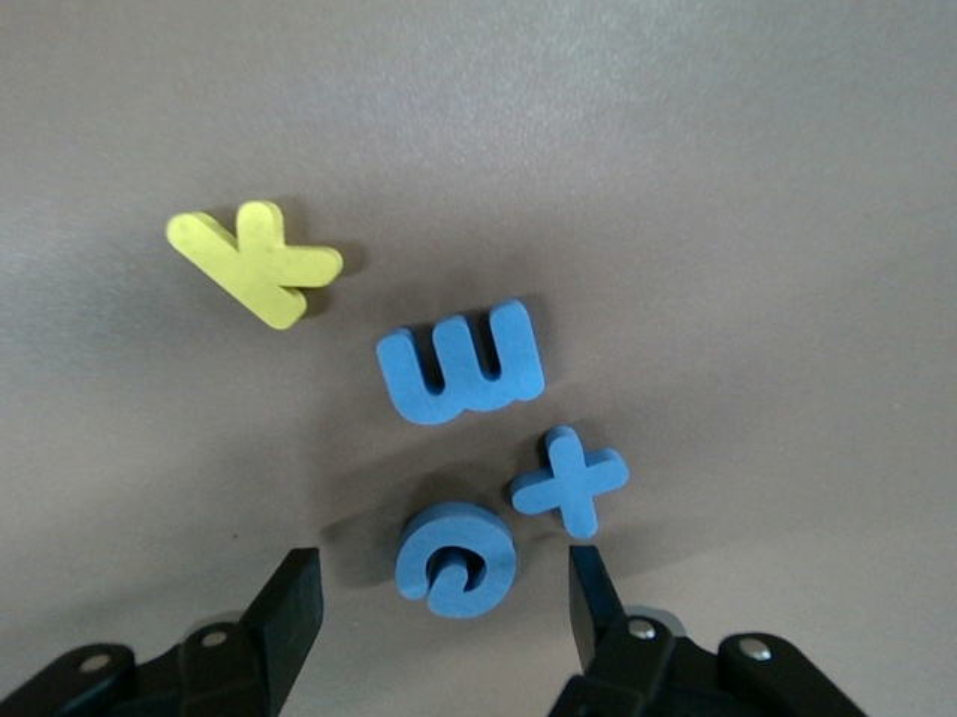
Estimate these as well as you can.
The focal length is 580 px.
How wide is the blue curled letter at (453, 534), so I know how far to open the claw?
3.1 centimeters
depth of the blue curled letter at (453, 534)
14.8 centimeters
